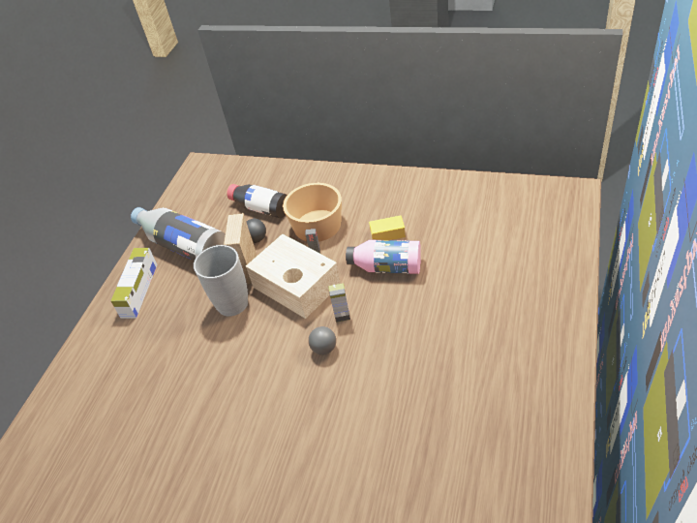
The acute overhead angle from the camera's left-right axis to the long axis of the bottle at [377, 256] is 9 deg.
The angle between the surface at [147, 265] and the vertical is 1 deg.
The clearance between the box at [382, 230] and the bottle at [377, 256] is 28 millimetres.
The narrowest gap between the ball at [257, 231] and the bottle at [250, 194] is 28 millimetres.
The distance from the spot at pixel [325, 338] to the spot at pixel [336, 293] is 69 millimetres.
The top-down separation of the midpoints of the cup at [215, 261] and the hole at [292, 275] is 109 millimetres.
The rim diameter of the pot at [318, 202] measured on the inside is 91 millimetres.
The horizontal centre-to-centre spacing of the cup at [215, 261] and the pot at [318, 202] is 215 millimetres.
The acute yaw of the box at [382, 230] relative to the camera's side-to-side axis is 8 deg.
